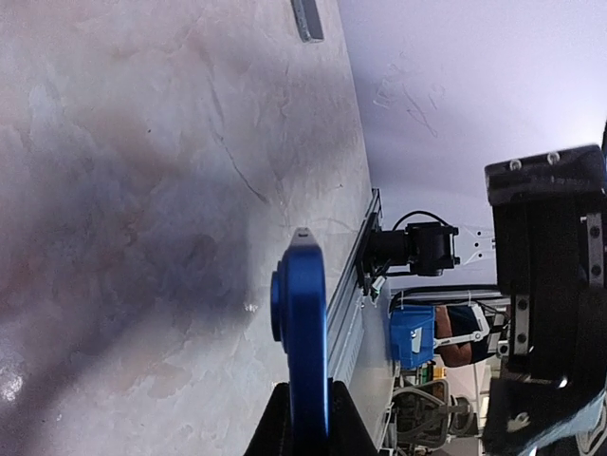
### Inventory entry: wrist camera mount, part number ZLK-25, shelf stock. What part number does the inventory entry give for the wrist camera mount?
The part number is ZLK-25.

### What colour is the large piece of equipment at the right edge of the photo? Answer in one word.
Black

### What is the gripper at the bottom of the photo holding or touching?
A slim blue object

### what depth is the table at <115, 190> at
About 4.5 inches

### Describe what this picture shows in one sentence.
A gripper holds a slim blue object over a pale, marbled surface, with black robot equipment and a cluttered room to the right.

